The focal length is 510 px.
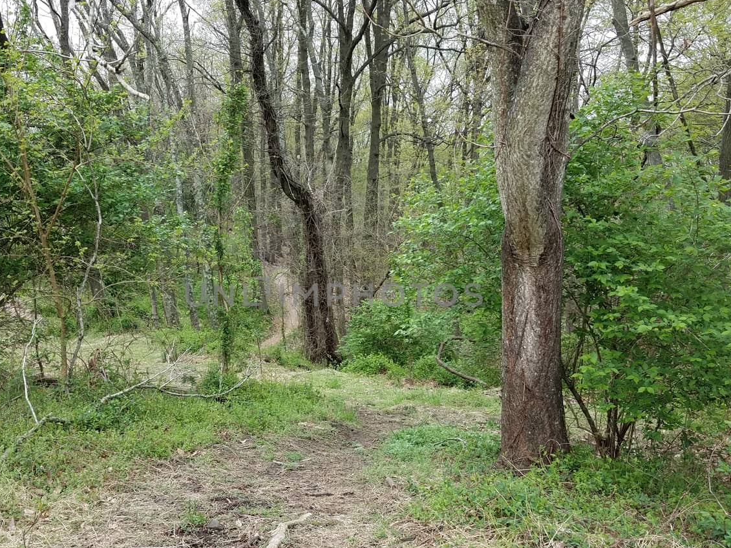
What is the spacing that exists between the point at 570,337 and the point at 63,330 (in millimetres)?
5591

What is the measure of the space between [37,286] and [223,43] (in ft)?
39.8

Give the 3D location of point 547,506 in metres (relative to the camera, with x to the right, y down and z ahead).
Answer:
(1.27, 1.65, 3.63)

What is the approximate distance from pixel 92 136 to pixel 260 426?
4.07 m

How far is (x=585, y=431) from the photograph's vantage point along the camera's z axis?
18.3 ft

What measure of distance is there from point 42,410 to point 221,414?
1966 millimetres

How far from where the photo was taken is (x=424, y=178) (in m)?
6.18

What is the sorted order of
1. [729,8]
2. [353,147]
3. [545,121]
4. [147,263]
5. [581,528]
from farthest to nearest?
1. [353,147]
2. [729,8]
3. [147,263]
4. [545,121]
5. [581,528]

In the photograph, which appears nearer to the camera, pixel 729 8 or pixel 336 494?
pixel 336 494

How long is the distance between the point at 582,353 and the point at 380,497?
2246 millimetres

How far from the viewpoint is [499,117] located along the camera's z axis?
445 centimetres

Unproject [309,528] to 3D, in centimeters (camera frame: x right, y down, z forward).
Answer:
(-43, 195, 380)

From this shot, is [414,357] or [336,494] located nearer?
[336,494]

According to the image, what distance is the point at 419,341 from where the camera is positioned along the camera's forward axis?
11972 mm

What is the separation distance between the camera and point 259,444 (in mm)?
5734

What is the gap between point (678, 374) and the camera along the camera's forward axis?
3977mm

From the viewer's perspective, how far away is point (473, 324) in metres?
5.11

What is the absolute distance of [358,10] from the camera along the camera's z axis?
13.5 metres

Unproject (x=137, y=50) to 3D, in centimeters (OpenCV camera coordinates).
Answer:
(-652, -634, 1428)

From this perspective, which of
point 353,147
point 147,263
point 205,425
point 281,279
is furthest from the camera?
point 353,147

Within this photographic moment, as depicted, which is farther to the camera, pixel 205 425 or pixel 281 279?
pixel 281 279

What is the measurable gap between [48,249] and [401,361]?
26.1ft

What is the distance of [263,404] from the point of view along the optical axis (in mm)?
6924
